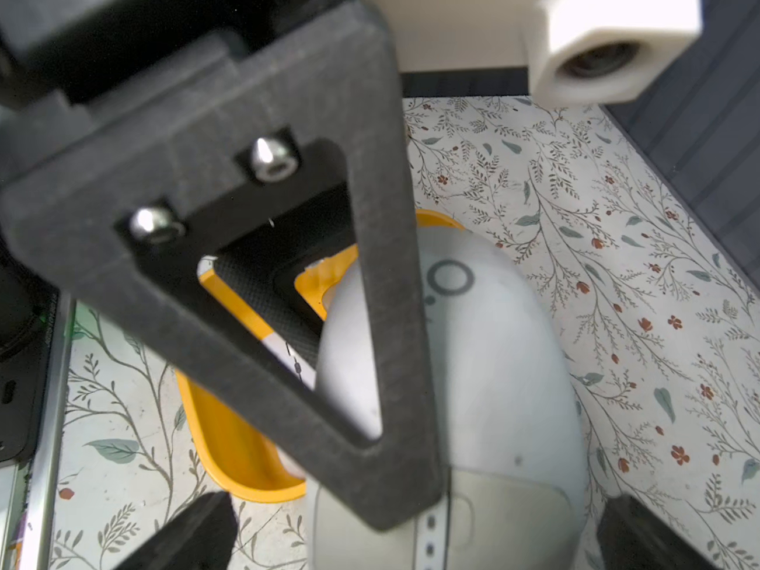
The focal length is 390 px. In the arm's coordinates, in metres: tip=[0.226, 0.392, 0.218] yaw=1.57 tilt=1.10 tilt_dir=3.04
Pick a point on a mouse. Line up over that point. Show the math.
Mouse: at (485, 434)
Where the gripper would land: (424, 515)
Gap right in the image: about 0.006 m
Gap up in the image: about 0.010 m
Image right, in the arm's axes = (cos(yaw), sin(yaw)) = (cos(1.57), sin(1.57)) = (0.001, 1.000)
Image up, in the arm's axes = (-sin(yaw), cos(yaw)) = (-1.000, 0.001)
Move = gap right * image right + gap up * image up = 0.006 * (0.001, 1.000) + 0.010 * (-1.000, 0.001) = (-0.010, 0.006) m
Goal = tip + move = (0.226, 0.392) + (-0.010, 0.006) = (0.216, 0.398) m
Length of the move = sqrt((-0.010)^2 + 0.006^2) = 0.012 m
Lined up already (within 0.02 m)? 0.012 < 0.02, so yes
